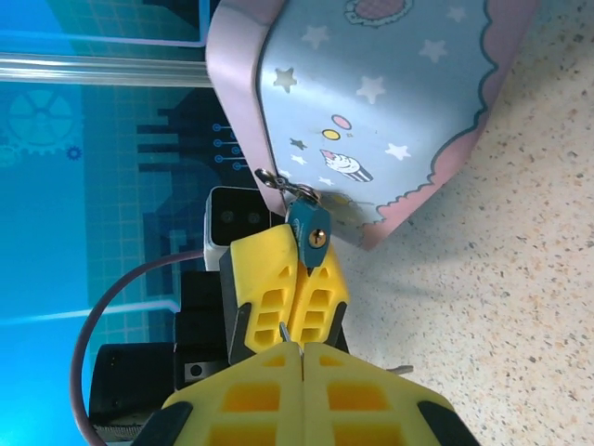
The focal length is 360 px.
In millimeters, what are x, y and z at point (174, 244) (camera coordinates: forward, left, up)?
(772, 262, -38)

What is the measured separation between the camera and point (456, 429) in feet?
0.18

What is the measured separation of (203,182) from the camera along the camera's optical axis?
0.80 m

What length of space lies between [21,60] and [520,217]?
2.956 feet

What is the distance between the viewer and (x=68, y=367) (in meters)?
0.69

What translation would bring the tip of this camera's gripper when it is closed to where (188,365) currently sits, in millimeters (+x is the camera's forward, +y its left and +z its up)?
(100, 60, -40)

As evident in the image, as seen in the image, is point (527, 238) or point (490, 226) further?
point (490, 226)

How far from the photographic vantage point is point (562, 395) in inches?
7.12

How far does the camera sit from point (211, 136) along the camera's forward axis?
81.9cm

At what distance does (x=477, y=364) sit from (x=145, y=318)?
66.8 centimetres

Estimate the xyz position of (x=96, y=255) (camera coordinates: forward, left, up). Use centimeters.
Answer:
(73.1, 41.0, -5.9)

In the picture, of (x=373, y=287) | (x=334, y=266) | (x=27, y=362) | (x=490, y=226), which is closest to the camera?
(x=334, y=266)

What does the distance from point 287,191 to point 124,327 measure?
2.272 feet

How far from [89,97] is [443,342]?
82.5cm

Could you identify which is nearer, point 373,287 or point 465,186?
point 465,186

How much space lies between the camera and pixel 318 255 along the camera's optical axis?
155mm

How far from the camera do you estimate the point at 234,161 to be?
0.83m

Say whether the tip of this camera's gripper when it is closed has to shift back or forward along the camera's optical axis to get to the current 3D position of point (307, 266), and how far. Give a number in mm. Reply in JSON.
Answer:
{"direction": "forward", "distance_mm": 62}

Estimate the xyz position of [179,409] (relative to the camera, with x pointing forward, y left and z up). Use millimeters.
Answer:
(62, 21, -32)

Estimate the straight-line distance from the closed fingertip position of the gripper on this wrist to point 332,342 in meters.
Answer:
0.10

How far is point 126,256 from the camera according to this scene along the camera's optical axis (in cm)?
74.5

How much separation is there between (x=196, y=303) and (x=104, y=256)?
2.052ft

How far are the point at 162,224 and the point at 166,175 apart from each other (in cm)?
10.8

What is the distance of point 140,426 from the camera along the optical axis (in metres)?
0.24

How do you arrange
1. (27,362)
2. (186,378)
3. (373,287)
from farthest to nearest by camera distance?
(27,362)
(373,287)
(186,378)

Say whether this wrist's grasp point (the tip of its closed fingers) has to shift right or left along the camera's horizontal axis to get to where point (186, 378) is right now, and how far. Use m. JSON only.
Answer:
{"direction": "left", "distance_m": 0.061}

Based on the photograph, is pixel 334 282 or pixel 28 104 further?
pixel 28 104
